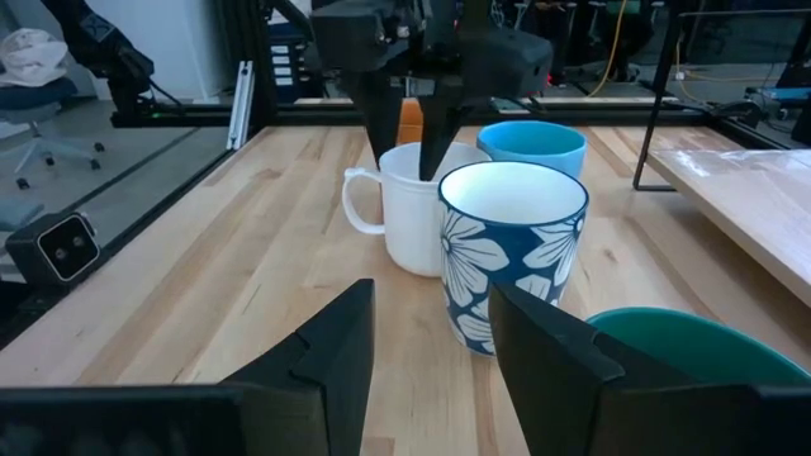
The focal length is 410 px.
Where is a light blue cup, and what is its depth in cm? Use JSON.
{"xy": [534, 145], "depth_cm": 38.1}
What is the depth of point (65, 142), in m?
2.49
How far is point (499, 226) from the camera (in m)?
0.20
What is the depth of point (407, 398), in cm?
24.2
